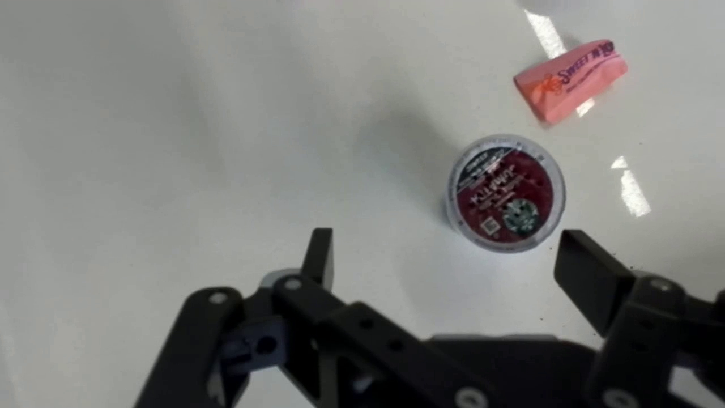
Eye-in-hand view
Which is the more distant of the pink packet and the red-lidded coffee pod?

the pink packet

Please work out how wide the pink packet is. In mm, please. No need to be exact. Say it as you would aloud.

twenty-eight millimetres

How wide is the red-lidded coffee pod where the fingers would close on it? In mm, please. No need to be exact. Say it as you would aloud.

forty-nine millimetres

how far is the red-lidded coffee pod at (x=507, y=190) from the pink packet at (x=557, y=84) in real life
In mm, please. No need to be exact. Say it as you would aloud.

eighty-three millimetres

